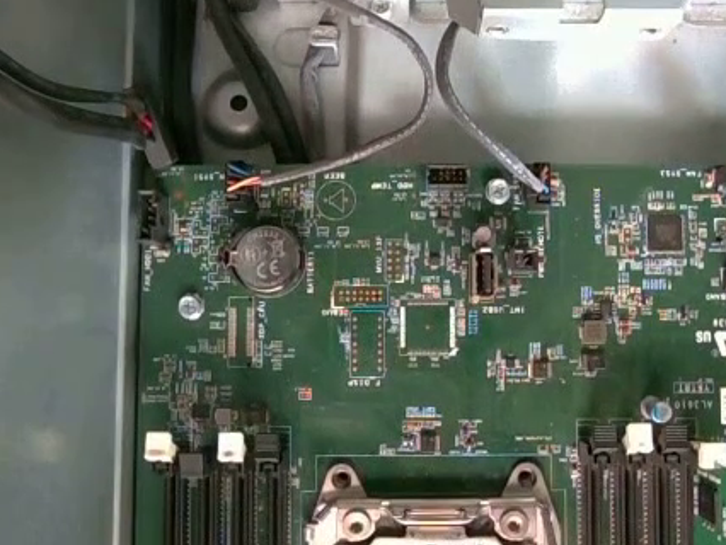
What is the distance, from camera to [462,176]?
204mm

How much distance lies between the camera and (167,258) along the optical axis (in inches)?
8.42

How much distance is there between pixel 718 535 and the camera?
6.74 inches

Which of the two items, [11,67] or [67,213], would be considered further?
[67,213]

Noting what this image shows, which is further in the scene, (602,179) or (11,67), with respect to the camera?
(602,179)

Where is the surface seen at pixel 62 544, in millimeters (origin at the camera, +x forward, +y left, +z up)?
(171, 75, -68)

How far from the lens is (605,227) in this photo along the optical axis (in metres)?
0.203

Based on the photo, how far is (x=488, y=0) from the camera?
5.07 inches

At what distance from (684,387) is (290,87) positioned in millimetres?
161

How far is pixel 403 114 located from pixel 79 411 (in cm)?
13.3

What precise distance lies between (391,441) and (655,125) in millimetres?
135

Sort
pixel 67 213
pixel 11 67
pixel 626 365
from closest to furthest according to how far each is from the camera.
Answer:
pixel 11 67
pixel 67 213
pixel 626 365

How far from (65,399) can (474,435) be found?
113 millimetres

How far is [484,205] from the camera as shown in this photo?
20.7 centimetres

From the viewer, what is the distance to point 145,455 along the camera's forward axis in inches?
7.46

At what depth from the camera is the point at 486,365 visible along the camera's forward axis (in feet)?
0.663

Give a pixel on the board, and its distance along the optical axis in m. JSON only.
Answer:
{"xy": [423, 339], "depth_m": 0.204}

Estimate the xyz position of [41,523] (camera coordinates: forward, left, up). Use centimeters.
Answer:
(16.3, 7.6, -5.9)
